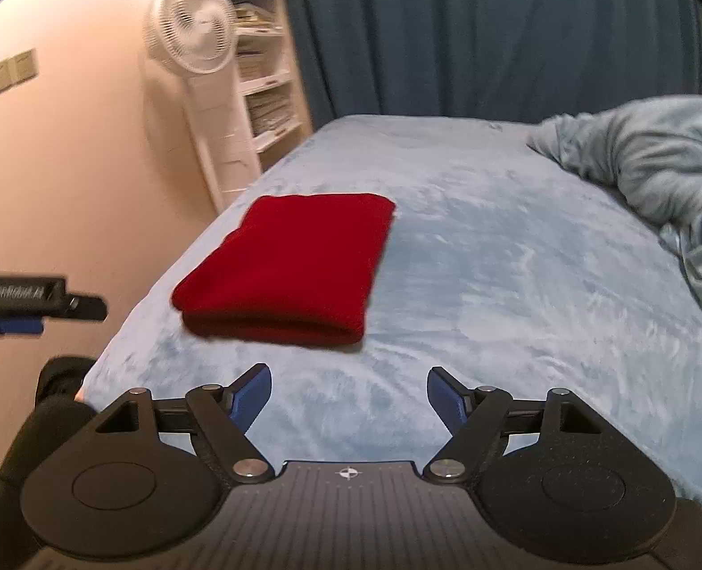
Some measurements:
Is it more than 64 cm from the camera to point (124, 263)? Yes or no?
yes
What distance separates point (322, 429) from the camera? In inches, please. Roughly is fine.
Point (322, 429) sits about 12 in away.
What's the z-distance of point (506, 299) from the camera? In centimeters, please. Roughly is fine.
About 41 cm.
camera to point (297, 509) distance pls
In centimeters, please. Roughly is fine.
5 cm.
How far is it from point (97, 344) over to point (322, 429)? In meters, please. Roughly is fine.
Best guess: 0.84 m.
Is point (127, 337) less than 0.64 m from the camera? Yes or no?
yes
